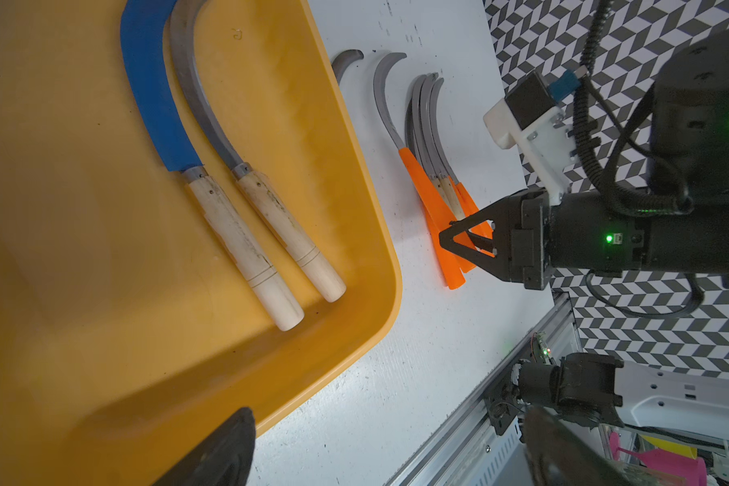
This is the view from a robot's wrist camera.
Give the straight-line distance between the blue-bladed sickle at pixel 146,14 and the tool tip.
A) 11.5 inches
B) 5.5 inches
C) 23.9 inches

A

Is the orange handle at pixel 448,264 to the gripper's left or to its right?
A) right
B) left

A

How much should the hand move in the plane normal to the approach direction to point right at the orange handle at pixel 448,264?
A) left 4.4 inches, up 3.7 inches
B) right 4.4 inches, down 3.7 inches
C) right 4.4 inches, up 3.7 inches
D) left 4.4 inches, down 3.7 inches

B

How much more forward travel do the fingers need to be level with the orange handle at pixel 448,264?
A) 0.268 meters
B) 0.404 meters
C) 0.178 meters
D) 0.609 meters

A

